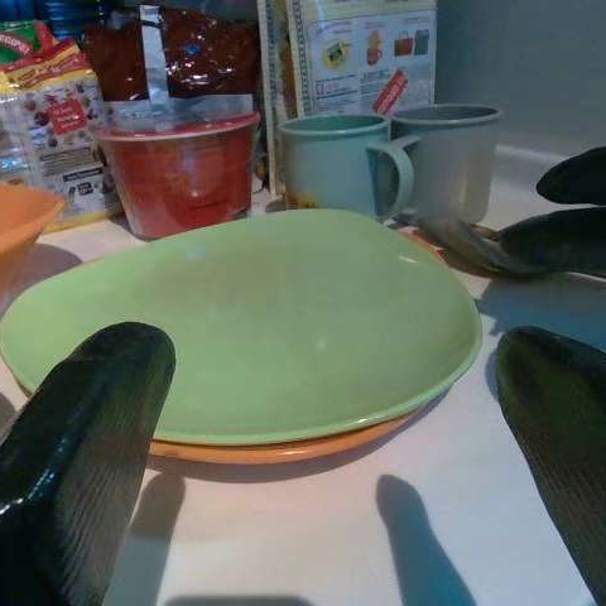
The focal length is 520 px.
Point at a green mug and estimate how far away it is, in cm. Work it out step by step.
Position in the image: (344, 163)
Edge pixels: (283, 157), (413, 171)
Size in pixels = √((413 − 283)² + (171 − 157)²) = 131 px
True size ≈ 9.6 cm
Distance from the camera = focal length × true size ÷ size in pixels = 520 × 9.6 ÷ 131 = 38.1 cm
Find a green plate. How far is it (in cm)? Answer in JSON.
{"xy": [316, 325], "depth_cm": 26.4}
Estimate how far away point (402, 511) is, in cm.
17.0
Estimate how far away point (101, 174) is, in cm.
45.3
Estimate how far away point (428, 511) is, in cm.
17.0
